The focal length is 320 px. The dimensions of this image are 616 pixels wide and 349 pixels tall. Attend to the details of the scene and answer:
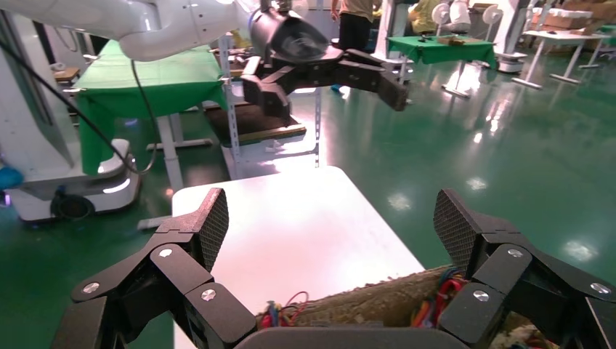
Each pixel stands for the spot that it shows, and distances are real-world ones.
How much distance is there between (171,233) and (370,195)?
1977 mm

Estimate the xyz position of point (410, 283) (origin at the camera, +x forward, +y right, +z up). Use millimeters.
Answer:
(392, 124, -130)

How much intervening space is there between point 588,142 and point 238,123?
2911mm

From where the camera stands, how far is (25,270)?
1.44 metres

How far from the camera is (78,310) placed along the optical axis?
76mm

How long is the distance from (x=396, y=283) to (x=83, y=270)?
1579mm

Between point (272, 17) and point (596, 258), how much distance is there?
2.06 m

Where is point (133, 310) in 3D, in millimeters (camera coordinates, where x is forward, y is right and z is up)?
(91, -51, -38)

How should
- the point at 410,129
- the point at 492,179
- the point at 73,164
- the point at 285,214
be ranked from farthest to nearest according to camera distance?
the point at 410,129, the point at 492,179, the point at 73,164, the point at 285,214

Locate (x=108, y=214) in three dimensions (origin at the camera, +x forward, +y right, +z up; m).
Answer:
(1.754, -1.124, -0.205)

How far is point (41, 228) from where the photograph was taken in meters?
1.67

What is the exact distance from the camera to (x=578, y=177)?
2.23 metres

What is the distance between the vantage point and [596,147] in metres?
2.59

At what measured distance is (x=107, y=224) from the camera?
66.72 inches

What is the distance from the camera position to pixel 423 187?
2.11 m

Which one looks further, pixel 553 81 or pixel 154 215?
pixel 553 81

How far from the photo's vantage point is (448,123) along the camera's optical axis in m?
2.96

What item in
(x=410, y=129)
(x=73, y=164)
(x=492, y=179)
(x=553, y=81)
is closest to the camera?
(x=73, y=164)

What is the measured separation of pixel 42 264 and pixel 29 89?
0.79m

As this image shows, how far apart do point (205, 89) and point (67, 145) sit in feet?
2.55

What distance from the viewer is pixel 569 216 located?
1891 mm

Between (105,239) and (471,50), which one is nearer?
(105,239)

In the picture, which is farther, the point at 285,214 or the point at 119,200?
the point at 119,200
